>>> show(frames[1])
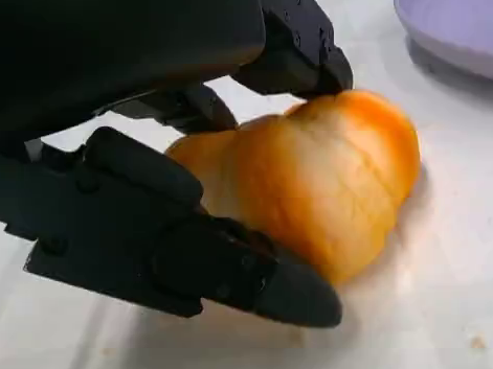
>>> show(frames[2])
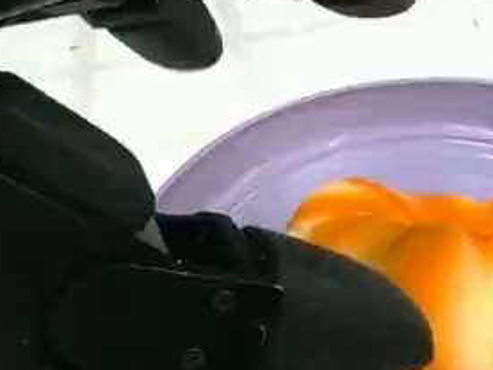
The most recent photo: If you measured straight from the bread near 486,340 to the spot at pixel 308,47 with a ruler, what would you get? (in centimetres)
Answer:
Somewhere around 26 centimeters.
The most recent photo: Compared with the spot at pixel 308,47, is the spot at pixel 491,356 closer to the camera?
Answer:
yes
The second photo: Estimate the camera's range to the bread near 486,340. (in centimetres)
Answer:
About 16 centimeters.
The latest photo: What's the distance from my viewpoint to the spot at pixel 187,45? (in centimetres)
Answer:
15 centimeters.
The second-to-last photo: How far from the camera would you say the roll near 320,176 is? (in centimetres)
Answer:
Looks like 13 centimeters.
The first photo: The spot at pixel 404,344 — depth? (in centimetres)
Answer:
12 centimeters or so.
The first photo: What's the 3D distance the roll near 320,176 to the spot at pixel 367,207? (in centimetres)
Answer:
I'd say 2 centimeters.
